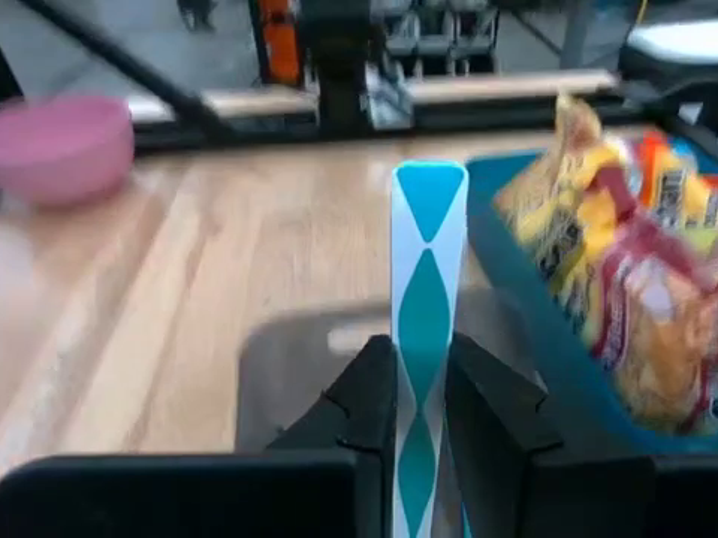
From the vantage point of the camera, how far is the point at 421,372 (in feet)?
0.321

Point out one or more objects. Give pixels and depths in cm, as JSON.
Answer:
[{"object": "flat teal-and-white patterned utensil", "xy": [430, 284], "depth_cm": 9.4}]

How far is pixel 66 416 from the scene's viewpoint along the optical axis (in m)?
0.300

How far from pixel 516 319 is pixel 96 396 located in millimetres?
262

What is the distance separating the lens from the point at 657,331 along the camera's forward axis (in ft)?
0.645

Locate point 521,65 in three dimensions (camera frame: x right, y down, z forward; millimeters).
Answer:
(993, -1247, 2932)

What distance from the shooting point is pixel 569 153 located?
29.7cm

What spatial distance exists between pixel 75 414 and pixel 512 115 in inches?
20.13

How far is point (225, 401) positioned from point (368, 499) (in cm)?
27.0

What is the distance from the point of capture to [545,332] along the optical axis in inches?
10.38

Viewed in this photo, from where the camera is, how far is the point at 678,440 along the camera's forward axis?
0.631 feet

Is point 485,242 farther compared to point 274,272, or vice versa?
point 274,272

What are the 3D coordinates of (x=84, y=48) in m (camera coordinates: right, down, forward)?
(-0.276, -0.222, 0.492)

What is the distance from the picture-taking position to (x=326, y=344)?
251mm

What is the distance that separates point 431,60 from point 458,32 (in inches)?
5.96

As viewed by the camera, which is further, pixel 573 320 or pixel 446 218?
pixel 573 320

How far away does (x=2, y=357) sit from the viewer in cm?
34.0

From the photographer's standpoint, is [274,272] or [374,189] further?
[374,189]
